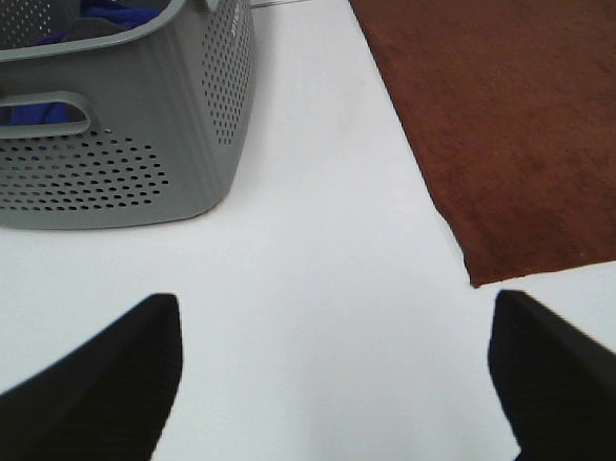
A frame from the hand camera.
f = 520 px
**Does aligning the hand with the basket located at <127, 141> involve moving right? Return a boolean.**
False

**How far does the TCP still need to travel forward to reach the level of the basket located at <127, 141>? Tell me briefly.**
26.9 cm in the pointing direction.

